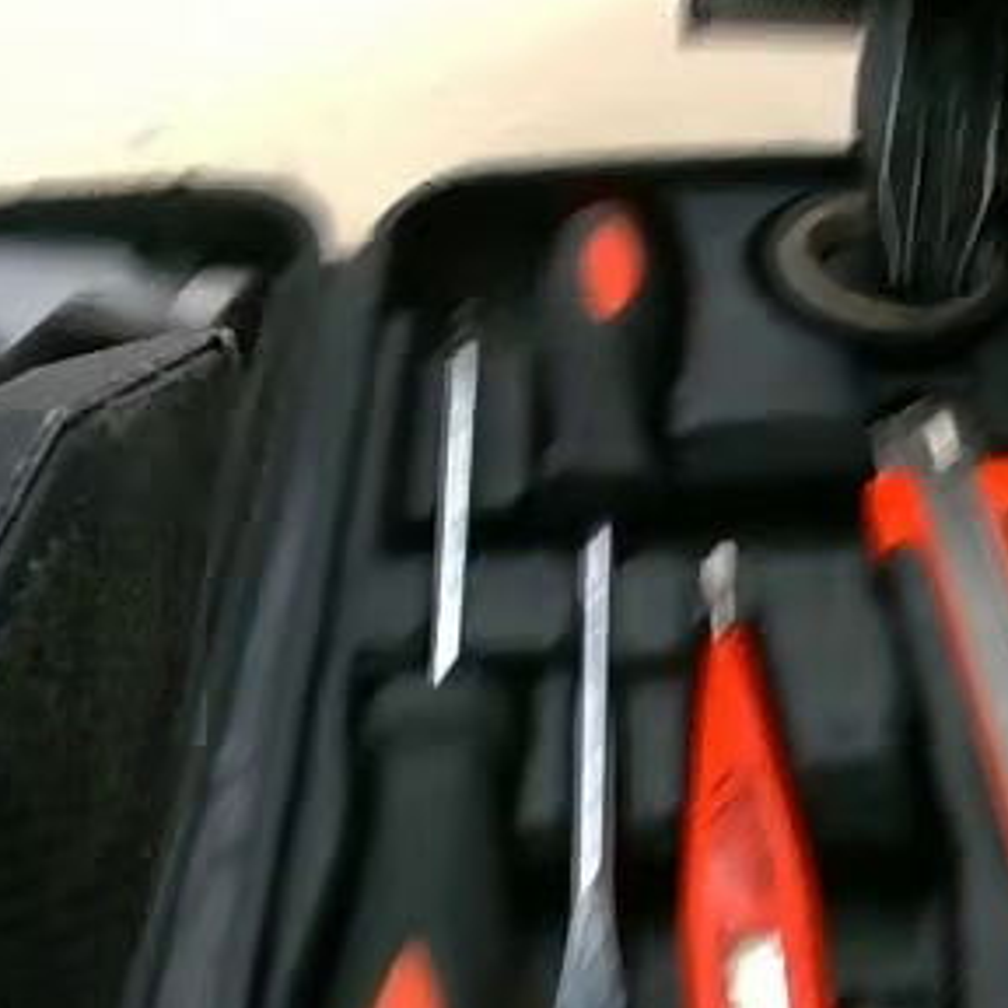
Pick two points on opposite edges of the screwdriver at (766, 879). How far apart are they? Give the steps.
Real span: about 1.8 cm
Endpoints: (679, 886), (815, 876)
Span in the image = sqrt((815 - 679)^2 + (886 - 876)^2) = 136 px
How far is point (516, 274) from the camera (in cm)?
28.9
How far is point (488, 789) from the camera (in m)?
0.193
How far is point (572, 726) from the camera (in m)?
0.203
